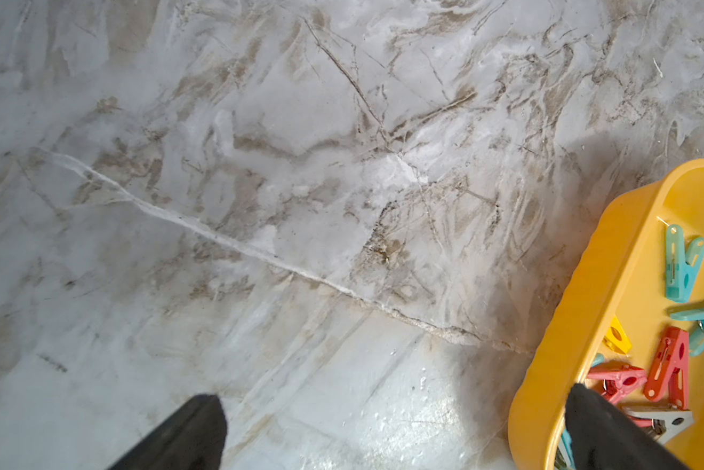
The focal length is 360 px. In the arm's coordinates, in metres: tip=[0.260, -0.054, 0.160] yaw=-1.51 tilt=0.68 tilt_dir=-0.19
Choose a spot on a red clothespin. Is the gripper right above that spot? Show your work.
Red clothespin: pixel (670, 368)
Spot straight below the gripper: (352, 330)
Gap right in the image ≈ 0.238 m
Gap up in the image ≈ -0.031 m
Image right, in the arm's axes = (cos(yaw), sin(yaw)) = (cos(-1.51), sin(-1.51)) = (0.061, -0.998)
Image up, in the arm's axes = (-sin(yaw), cos(yaw)) = (0.998, 0.061)
Move = gap right · image right + gap up · image up = 0.238 · (0.061, -0.998) + (-0.031) · (0.998, 0.061) = (-0.016, -0.239) m
Goal = tip + move = (0.260, -0.054) + (-0.016, -0.239) = (0.244, -0.293) m
Length of the move = √((-0.016)² + (-0.239)²) = 0.240 m
Lined up (within 0.02 m)? 0.240 ≥ 0.02, so no
